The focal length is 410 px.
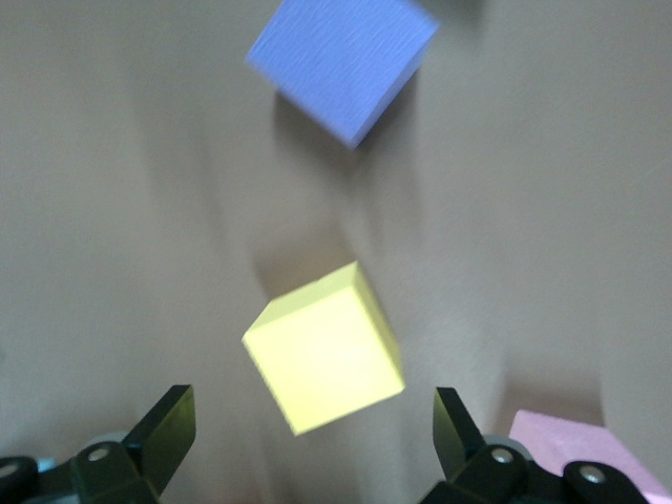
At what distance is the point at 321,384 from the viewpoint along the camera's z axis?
0.208 meters

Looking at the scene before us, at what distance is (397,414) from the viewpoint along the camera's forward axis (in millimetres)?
273

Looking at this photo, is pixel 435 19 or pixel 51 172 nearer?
pixel 435 19

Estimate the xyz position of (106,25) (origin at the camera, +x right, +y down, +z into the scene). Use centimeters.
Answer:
(-13.8, -13.7, 24.0)

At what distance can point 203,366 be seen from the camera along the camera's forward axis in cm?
27.5

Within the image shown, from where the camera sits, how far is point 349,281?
0.213m

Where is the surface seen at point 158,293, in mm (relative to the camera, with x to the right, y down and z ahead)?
(-120, 24, 268)

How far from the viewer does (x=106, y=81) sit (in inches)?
9.66

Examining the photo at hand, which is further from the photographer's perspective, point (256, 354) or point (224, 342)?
point (224, 342)

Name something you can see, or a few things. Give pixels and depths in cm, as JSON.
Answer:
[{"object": "loose yellow foam cube", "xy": [326, 352], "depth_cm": 20.4}]

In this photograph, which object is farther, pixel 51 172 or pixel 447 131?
pixel 51 172

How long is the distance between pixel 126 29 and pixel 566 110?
26.2 centimetres

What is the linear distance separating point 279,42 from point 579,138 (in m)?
0.176

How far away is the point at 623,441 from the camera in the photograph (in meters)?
0.265

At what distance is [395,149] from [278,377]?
14.5cm

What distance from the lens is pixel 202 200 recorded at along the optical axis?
255 mm

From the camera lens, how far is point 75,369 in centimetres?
28.3

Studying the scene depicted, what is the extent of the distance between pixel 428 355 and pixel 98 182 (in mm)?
239
